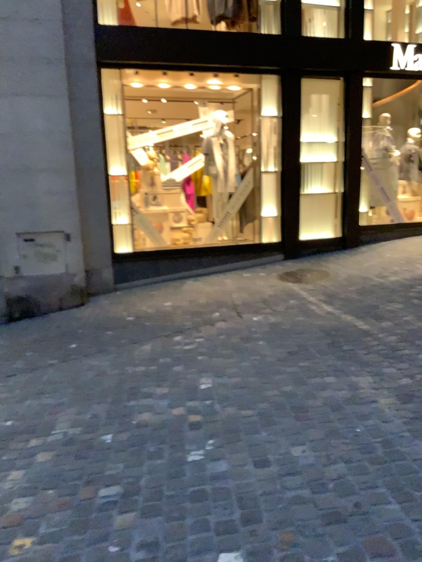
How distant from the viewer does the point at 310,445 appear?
2.30 metres

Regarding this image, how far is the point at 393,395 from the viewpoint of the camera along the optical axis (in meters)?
2.71

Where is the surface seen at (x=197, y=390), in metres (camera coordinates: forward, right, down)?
(3.13, -0.08, 0.77)

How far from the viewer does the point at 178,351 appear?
13.1 ft

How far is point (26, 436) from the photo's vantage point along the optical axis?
281 cm

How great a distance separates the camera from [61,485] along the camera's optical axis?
88.6 inches

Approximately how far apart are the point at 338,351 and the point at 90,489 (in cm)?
206

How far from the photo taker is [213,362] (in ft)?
11.9

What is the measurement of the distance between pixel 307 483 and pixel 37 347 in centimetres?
332

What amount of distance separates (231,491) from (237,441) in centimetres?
41

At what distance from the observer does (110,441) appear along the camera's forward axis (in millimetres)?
2607

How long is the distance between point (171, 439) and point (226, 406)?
448 mm

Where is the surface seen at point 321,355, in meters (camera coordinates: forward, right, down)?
(3.47, 0.82, 0.60)

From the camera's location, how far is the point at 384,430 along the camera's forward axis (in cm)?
235

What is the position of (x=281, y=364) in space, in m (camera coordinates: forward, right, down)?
(3.40, 0.51, 0.65)

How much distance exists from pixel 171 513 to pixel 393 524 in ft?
2.82

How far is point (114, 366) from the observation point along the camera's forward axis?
12.5 feet
